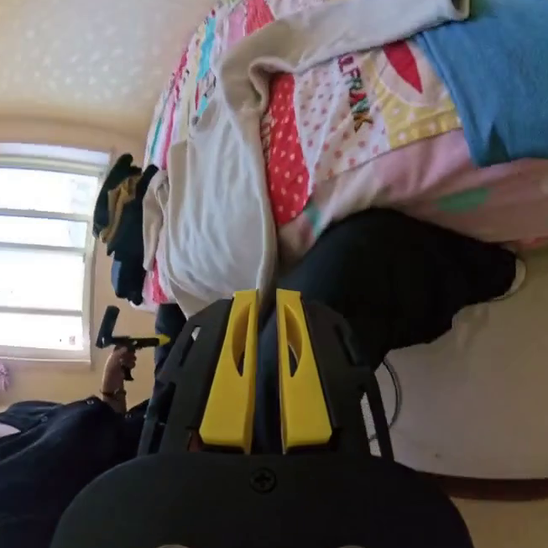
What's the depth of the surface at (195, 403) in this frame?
6.2cm.

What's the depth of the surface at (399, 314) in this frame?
23.9cm.

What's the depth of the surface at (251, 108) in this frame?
34.7cm.

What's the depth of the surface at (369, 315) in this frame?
22.9cm.

